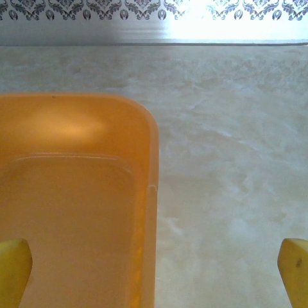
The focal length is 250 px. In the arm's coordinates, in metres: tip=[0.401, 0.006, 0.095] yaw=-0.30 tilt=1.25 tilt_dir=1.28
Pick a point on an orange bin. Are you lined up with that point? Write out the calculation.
Orange bin: pixel (70, 125)
Spot straight below the gripper: (156, 269)
Gap right in the picture ≈ -0.072 m
Gap up in the picture ≈ 0.132 m
Picture right, in the arm's axes = (cos(yaw), sin(yaw)) = (cos(-0.30), sin(-0.30)) = (0.955, -0.296)
Picture up, in the arm's axes = (-sin(yaw), cos(yaw)) = (0.296, 0.955)
Move = gap right × picture right + gap up × picture up = -0.072 × (0.955, -0.296) + 0.132 × (0.296, 0.955) = (-0.030, 0.147) m
Goal = tip + move = (0.401, 0.006) + (-0.030, 0.147) = (0.371, 0.153) m
Length of the move = √((-0.030)² + 0.147²) = 0.150 m
Lined up (within 0.02 m)? 0.150 ≥ 0.02, so no
